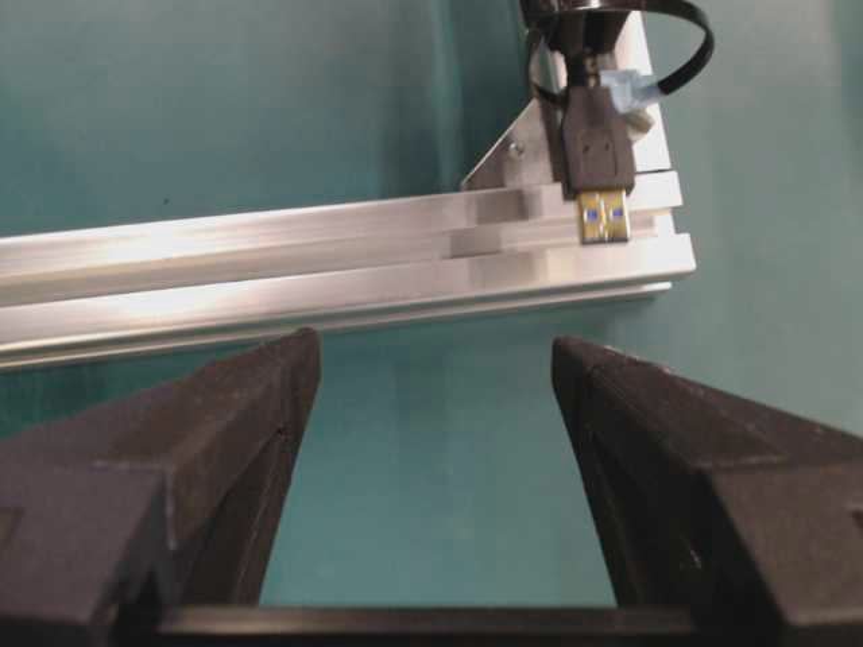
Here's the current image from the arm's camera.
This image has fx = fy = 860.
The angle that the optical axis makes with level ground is 77 degrees.
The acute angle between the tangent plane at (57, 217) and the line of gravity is 90 degrees.
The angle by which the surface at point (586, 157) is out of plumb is 81 degrees.
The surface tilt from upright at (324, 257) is 47 degrees.
